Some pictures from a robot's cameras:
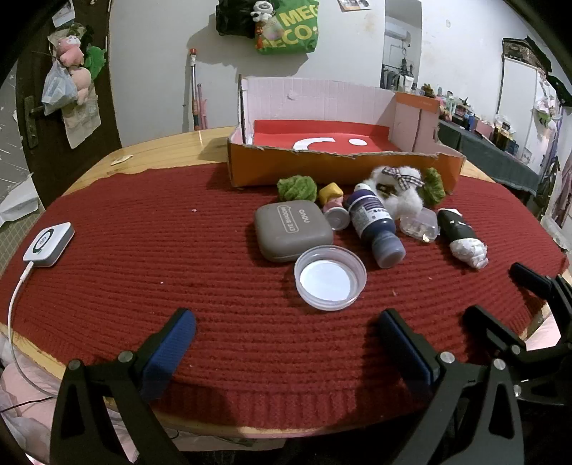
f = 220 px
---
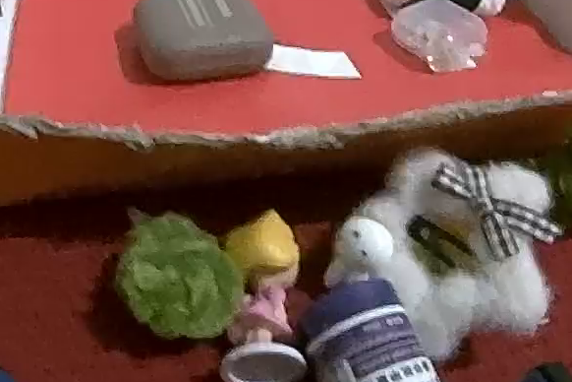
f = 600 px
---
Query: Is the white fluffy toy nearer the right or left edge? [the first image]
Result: right
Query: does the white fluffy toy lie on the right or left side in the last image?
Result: right
